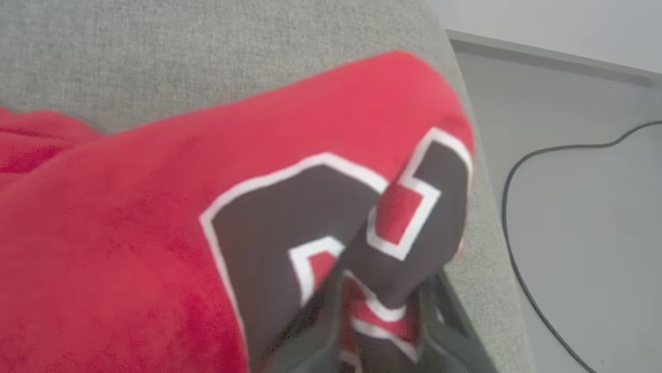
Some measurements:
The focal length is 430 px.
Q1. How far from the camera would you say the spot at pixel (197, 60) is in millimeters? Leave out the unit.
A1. 216

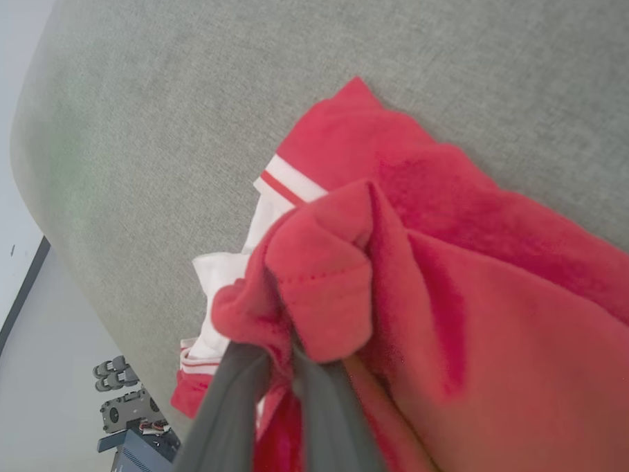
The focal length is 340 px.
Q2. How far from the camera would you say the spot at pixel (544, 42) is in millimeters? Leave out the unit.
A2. 126

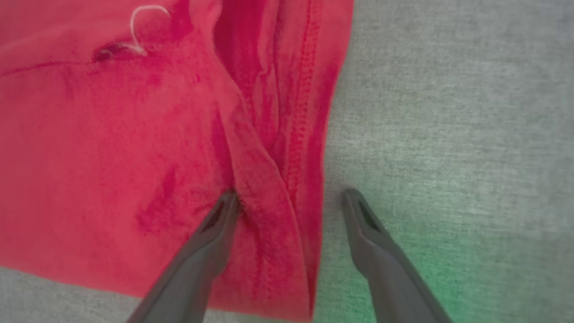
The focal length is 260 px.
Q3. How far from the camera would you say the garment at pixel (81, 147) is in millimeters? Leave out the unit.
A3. 111

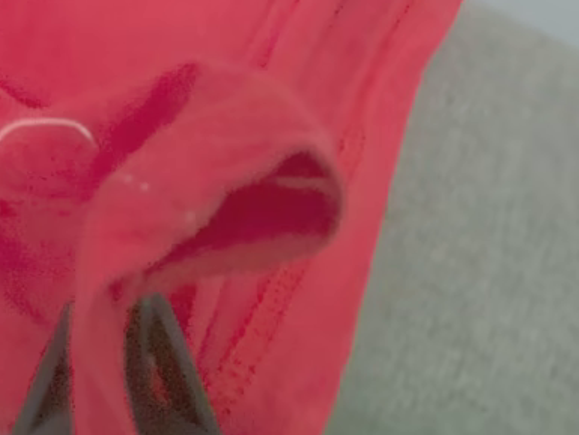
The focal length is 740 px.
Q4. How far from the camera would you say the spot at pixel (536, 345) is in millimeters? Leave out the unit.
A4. 208

